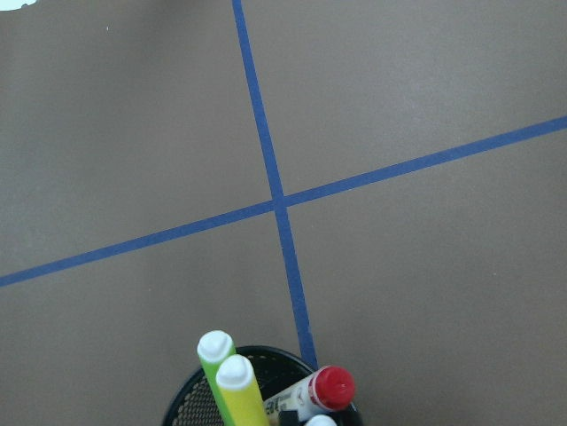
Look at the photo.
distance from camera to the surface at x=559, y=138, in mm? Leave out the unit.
298
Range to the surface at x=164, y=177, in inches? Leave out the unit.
14.8
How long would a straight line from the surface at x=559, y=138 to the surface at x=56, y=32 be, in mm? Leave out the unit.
562
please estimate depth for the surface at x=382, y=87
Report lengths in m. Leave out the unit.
0.356
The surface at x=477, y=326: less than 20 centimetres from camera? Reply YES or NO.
NO
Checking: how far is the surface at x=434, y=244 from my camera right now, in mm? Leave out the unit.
290
